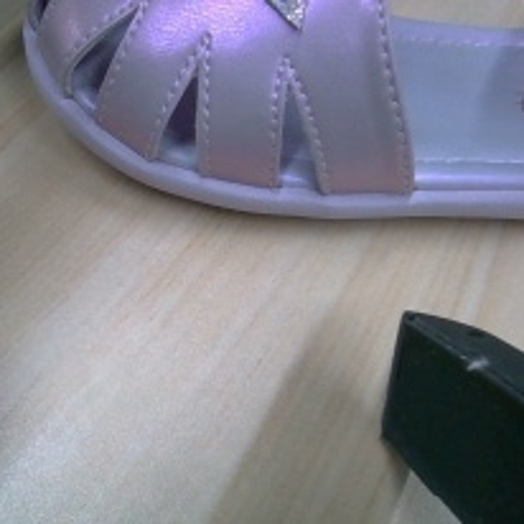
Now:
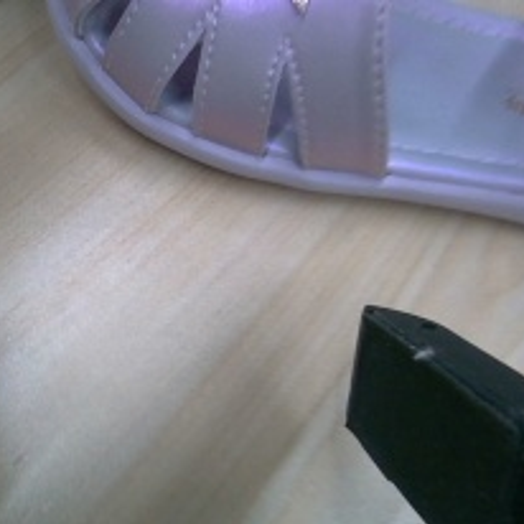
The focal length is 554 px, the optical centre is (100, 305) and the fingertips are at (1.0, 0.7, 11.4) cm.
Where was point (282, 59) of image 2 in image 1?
[285, 81]
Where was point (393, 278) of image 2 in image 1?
[443, 300]
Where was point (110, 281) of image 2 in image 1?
[134, 342]
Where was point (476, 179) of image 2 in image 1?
[511, 181]
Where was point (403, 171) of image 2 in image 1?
[430, 184]
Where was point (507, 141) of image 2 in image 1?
out of view
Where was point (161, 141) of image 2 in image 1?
[167, 188]
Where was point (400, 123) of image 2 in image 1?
[417, 135]
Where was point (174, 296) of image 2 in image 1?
[206, 350]
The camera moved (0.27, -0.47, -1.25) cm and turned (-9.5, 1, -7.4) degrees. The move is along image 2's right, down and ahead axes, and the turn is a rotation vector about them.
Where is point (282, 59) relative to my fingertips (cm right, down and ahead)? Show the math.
In image 1: (285, 81)
Lens distortion: small
With the camera's turn undone = (285, 81) rotated by (9.5, -1, 7.4) degrees = (325, -4)
Parallax in y = -4 - 59 = -63 px
Pixels from centre = -4 - 305 = -309 px
Depth = (focal length * move down - pixels from centre * move ahead) / parallax = (554 * (-0.47) - (-309) * (-1.25)) / (-63) = (-260.38 - 386.25) / (-63) = -646.63 / (-63) = 10.3 cm
Right of the camera = (x - centre x) * depth / focal length = (282 - 100) * 10.3 / 554 = 3.4 cm
Down from the camera = (y - centre y) * depth / focal length = (59 - 305) * 10.3 / 554 = -4.6 cm
Offset = (right, down, depth) - fingertips = (3.4, -4.6, 10.3) - (1.0, 0.7, 11.4) = (2.4, -5.3, -1.1) cm
Would the fingertips close on that exact spot? no
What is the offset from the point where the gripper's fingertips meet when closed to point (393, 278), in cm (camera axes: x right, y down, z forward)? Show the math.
In image 1: (443, 300)
Lens distortion: small
With the camera's turn undone = (443, 300) rotated by (9.5, -1, 7.4) degrees = (436, 252)
Parallax in x = 436 - 393 = 43 px
Pixels from centre = 436 - 100 = 336 px
Depth = (focal length * move right - pixels from centre * move ahead) / parallax = (554 * 0.27 - 336 * (-1.25)) / 43 = (149.58 - (-420)) / 43 = 569.58 / 43 = 13.2 cm
Right of the camera = (x - centre x) * depth / focal length = (393 - 100) * 13.2 / 554 = 7.0 cm
Down from the camera = (y - centre y) * depth / focal length = (278 - 305) * 13.2 / 554 = -0.6 cm
Offset = (right, down, depth) - fingertips = (7.0, -0.6, 13.2) - (1.0, 0.7, 11.4) = (6.0, -1.3, 1.8) cm
Would the fingertips close on that exact spot? no
